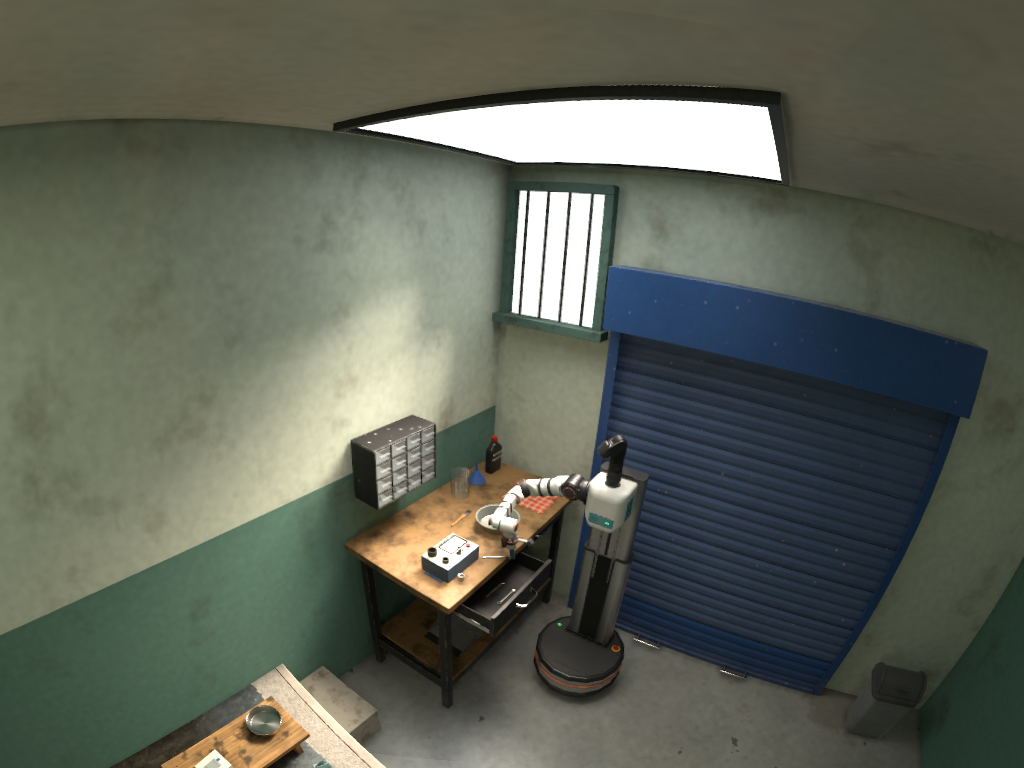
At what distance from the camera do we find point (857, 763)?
61.72 inches

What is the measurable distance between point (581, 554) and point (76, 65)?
3.10 m

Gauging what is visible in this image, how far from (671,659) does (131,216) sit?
11.056 ft

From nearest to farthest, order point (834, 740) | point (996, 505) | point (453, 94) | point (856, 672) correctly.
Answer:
point (453, 94), point (996, 505), point (834, 740), point (856, 672)

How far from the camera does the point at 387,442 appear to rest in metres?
2.03

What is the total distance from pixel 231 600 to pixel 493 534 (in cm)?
127.0

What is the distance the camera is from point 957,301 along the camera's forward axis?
1.46 metres

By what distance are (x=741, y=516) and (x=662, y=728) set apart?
1242mm

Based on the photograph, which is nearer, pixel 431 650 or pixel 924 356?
pixel 924 356

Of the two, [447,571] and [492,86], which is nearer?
[492,86]

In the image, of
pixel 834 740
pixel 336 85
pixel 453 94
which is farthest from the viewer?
pixel 834 740

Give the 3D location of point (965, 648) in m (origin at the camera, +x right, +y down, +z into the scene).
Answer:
(2.623, 1.530, 1.586)

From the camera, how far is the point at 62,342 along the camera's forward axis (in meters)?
0.93

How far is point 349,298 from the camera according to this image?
185.2 cm

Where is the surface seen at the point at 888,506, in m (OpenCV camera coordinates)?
(1.833, 0.596, 1.792)

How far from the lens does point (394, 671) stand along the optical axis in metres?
2.35

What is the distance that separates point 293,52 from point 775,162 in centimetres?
146.6

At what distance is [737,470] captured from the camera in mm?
2217

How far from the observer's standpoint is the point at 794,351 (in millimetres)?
1801

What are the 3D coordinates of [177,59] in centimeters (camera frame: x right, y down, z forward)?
(-64.2, -62.3, 61.7)

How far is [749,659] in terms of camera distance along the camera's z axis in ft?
7.66

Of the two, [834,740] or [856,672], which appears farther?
[856,672]

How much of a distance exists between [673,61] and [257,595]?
2.26 m
